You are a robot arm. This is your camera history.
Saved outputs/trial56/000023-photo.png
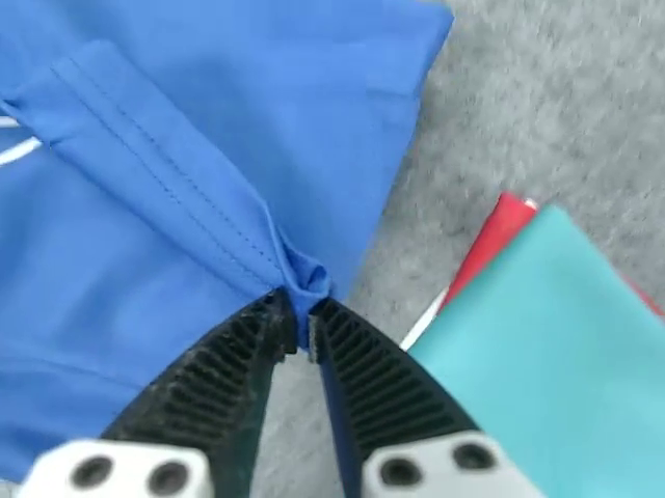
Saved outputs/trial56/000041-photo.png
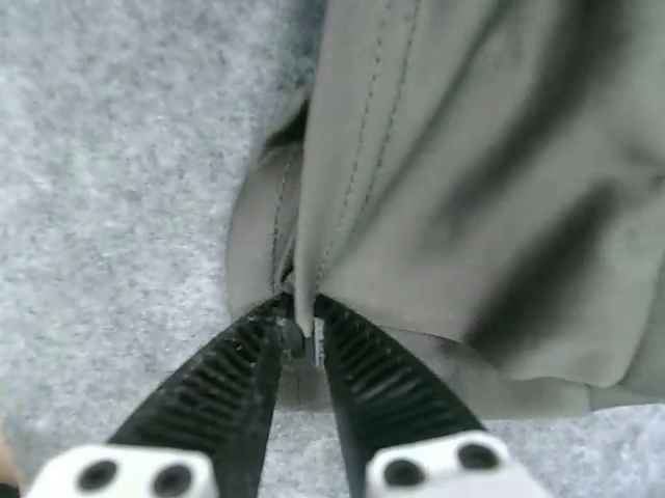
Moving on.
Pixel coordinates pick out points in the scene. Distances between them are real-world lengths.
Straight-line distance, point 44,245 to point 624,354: six inches.
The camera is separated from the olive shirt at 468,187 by five inches.
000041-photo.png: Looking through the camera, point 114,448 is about three inches away.
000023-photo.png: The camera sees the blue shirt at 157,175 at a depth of six inches.
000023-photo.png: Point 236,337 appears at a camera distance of four inches.
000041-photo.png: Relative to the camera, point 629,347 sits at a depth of five inches.
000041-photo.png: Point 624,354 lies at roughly five inches from the camera.
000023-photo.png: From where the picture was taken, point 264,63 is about seven inches away.
